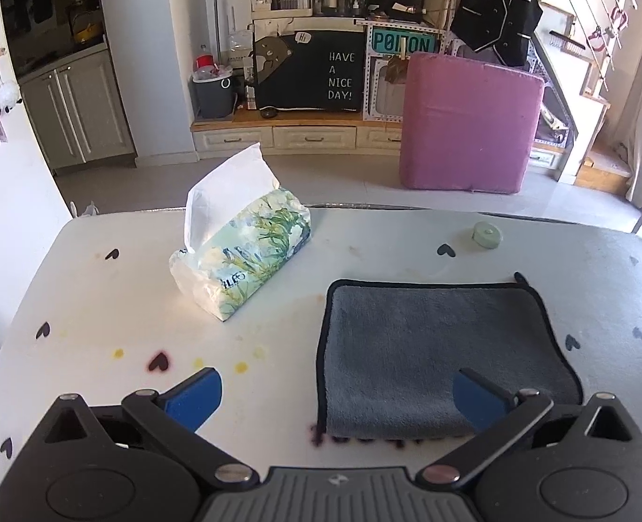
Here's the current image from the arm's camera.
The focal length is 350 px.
Can you tell how far the point at column 178, row 57 is from the camera in millimetres?
Roughly 1584 mm.

Can you tell how far the tissue pack at column 244, row 259 is from the camera in millimetres?
Roughly 386 mm.

Can you tell how far the point at column 506, row 257 is from the camera in millimetres?
Roughly 475 mm.

Can you tell how far the point at column 243, row 454 is from the camera in millimetres?
Roughly 295 mm.

Can you tell how far the point at column 630, row 246 is from the camera in millimetres?
Roughly 502 mm.

Can you tell how far the point at column 124, row 161 is from the camera in millimetres?
Roughly 2105 mm.

